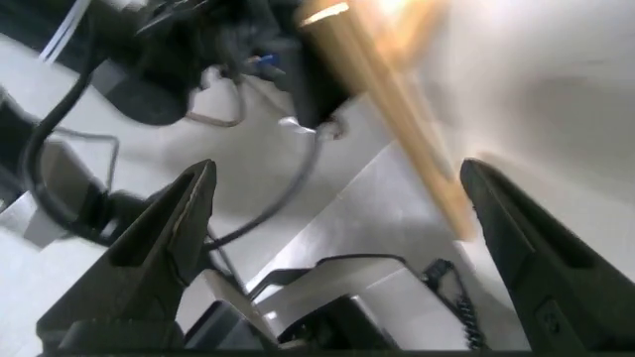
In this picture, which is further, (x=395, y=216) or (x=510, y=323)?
(x=395, y=216)

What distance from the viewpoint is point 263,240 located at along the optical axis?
0.94 meters

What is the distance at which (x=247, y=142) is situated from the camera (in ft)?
2.40

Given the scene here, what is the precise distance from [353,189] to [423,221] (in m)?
0.23

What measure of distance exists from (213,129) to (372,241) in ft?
1.56

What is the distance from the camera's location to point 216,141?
2.289 feet

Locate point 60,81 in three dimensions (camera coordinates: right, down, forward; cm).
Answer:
(-42.6, -16.0, 54.1)

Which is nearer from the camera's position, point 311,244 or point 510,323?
point 510,323

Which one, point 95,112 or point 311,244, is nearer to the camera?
point 95,112

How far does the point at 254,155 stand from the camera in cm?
76.1

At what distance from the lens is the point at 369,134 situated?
877 mm

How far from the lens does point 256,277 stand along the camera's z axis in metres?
1.02

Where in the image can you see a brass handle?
[398,118]

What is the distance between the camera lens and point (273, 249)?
0.99 meters

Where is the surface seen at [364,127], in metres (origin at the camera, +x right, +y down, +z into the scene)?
(0.134, -0.132, 0.856)

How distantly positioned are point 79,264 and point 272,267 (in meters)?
0.51

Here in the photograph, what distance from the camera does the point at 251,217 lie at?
871mm

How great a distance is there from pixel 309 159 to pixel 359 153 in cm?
15.5
